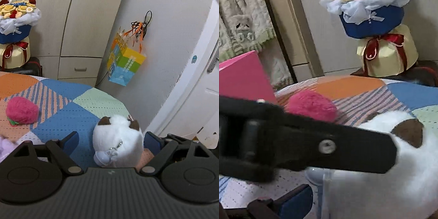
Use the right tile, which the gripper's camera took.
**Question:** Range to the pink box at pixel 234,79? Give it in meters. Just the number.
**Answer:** 0.359

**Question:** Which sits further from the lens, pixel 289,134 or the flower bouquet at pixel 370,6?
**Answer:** flower bouquet at pixel 370,6

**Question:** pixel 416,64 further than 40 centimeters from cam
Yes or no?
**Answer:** yes

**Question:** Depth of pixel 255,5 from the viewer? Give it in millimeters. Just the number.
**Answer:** 1143

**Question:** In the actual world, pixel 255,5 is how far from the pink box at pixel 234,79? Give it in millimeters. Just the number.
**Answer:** 965

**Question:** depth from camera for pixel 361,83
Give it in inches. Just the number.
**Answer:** 17.1

